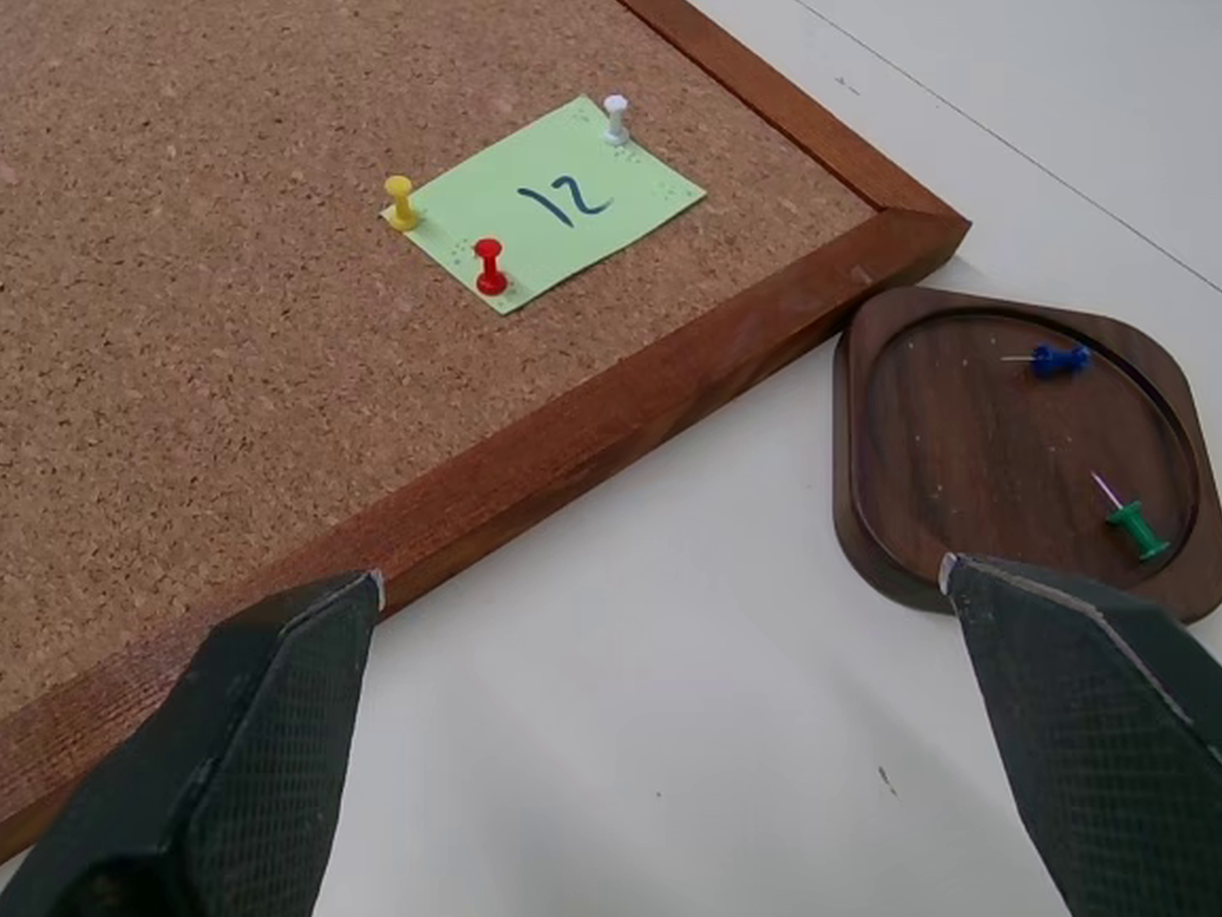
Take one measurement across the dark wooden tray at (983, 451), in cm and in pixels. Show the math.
True size: about 9.2 cm
Endpoints: (832, 446), (1207, 459)
Size in the image = sqrt((1207 - 832)^2 + (459 - 446)^2) = 375 px
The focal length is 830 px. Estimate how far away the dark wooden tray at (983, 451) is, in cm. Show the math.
Depth = focal length * true size / size in the image = 830 * 9.2 / 375 = 20.4 cm
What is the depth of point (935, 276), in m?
0.24
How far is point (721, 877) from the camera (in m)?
0.16
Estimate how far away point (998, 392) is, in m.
0.21
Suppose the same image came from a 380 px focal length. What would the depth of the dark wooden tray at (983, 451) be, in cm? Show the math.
Depth = focal length * true size / size in the image = 380 * 9.2 / 375 = 9.3 cm
